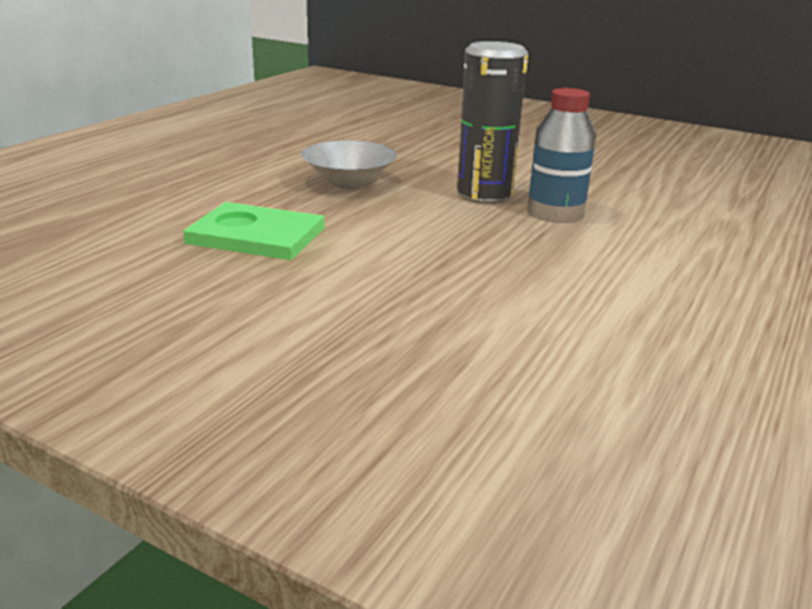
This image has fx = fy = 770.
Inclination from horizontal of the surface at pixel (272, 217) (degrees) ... 0
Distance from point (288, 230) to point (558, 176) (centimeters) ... 22.9
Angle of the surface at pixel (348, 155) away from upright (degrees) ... 45
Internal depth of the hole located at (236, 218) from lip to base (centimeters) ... 0.5
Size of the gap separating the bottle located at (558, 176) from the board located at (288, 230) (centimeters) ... 18.2
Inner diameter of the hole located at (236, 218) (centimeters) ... 3.4
